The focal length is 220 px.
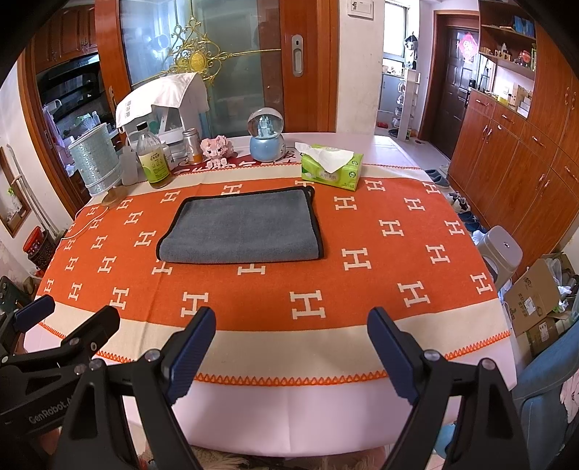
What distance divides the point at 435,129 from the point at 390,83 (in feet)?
3.08

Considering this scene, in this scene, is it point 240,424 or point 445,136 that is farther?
point 445,136

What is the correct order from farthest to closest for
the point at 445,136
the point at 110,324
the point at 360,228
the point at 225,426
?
the point at 445,136 → the point at 360,228 → the point at 225,426 → the point at 110,324

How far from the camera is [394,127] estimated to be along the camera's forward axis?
9.050 ft

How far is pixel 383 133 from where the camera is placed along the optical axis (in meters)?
2.75

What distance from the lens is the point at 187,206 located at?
462mm

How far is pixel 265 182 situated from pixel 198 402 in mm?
481

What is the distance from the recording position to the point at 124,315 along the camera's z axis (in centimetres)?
29.6

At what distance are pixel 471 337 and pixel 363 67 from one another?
0.83 metres

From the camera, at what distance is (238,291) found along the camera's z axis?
0.33 metres

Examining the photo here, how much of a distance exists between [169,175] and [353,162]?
503 mm

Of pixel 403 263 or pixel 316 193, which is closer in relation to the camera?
pixel 403 263

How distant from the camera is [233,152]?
0.68 meters

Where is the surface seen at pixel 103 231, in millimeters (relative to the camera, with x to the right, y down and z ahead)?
(-509, -18, 453)

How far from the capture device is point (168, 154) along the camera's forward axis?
600 mm

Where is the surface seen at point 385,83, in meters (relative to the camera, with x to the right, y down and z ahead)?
(1.387, -2.257, 2.493)

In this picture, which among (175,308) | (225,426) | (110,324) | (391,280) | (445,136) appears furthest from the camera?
(445,136)

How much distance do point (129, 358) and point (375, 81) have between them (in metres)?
1.02

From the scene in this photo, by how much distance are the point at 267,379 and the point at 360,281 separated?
0.669 ft

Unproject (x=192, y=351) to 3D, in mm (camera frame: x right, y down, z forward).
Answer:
(-42, 50, 81)

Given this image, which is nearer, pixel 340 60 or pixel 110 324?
pixel 110 324

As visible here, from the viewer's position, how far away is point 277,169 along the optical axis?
0.58m

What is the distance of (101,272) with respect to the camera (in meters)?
0.36
